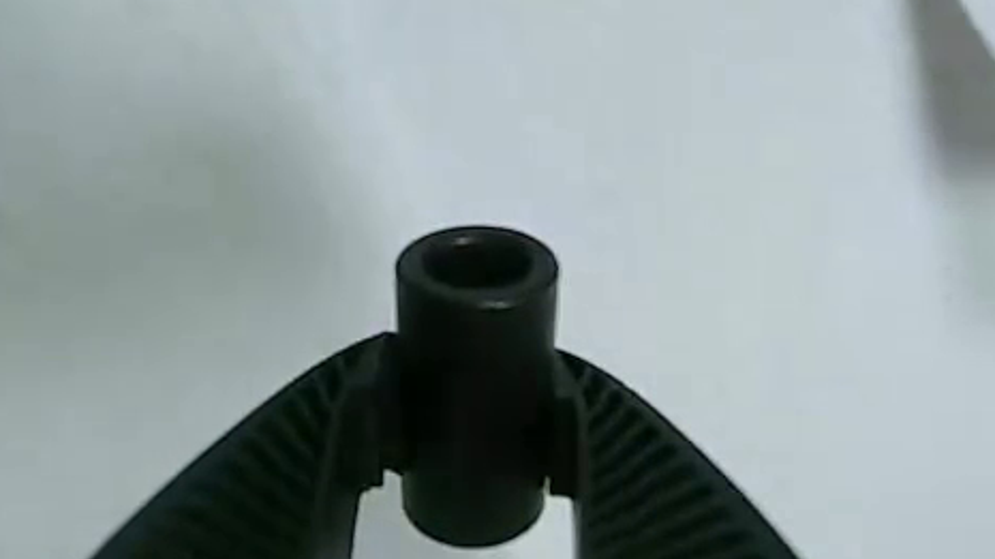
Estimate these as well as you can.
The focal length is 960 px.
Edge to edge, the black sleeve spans 2.1 centimeters.
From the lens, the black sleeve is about 11.9 centimeters away.
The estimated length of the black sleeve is 4.4 centimeters.
